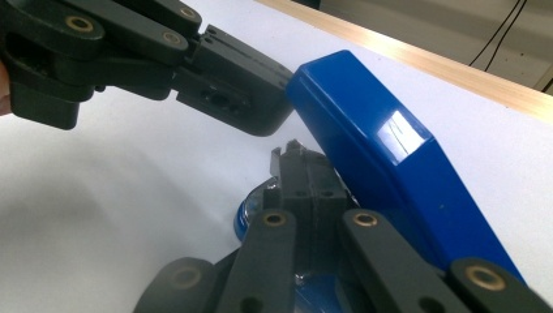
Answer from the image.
Q: Farther one, the surface at (489,104) or the surface at (72,155)? Answer in a sentence.
A: In this photo, of the surface at (489,104) and the surface at (72,155), the more distant one is the surface at (489,104).
Q: Between the surface at (167,137) and the surface at (72,184), which is nearer the lens? Answer in a sentence.
A: Comparing how far the surface at (72,184) and the surface at (167,137) are from the camera, the nearer is the surface at (72,184).
Q: Estimate the real-world distance between the surface at (72,155) and the surface at (72,184). Answer in a sentence.
A: In the real scene, the surface at (72,155) and the surface at (72,184) are separated by 1 inch, point to point.
Q: Work out how far the surface at (335,54) is from the camera's viewpoint. Answer in a sentence.
A: The estimated depth of the surface at (335,54) from the camera is 4 inches.
Q: Which has the larger distance to the camera, the surface at (425,102) or the surface at (192,37)? Answer in a sentence.
A: Of the surface at (425,102) and the surface at (192,37), the more remote from the camera is the surface at (425,102).
Q: Tell me how far it is between the surface at (335,54) and the surface at (425,102). Answer in a sentence.
A: The 3D distance between the surface at (335,54) and the surface at (425,102) comes to 7 inches.
